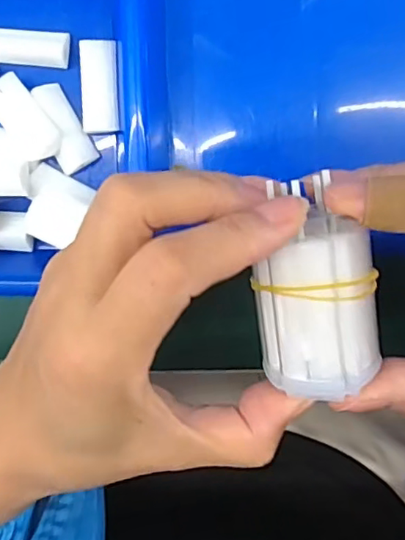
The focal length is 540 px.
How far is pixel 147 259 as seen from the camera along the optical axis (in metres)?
0.15

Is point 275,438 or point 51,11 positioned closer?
point 275,438

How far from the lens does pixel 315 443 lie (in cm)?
34.5

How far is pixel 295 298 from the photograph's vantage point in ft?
0.59

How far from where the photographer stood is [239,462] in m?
0.20

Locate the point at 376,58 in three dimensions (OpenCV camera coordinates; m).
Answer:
(0.089, -0.110, 0.280)

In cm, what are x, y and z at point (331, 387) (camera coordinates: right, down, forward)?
(4.0, 3.6, 18.9)

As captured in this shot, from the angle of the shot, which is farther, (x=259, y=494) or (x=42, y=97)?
(x=259, y=494)

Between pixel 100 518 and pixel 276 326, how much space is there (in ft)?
0.41

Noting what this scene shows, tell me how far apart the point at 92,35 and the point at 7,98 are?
57mm

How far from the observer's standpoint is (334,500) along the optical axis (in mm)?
314

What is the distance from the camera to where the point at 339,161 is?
286 millimetres

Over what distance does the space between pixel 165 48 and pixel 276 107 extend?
0.215ft

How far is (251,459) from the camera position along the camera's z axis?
19.5 centimetres

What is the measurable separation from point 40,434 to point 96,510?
7.4 centimetres

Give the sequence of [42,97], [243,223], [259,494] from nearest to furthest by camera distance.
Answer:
1. [243,223]
2. [42,97]
3. [259,494]

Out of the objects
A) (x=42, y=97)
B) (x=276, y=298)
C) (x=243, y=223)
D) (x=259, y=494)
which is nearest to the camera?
(x=243, y=223)

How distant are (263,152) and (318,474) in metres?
0.18

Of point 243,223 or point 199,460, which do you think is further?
point 199,460

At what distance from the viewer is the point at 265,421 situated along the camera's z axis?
194 mm

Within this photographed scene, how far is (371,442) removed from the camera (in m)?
0.37

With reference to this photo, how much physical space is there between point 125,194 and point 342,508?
0.23 metres

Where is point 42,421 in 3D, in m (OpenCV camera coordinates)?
(-0.054, 0.050, 0.184)
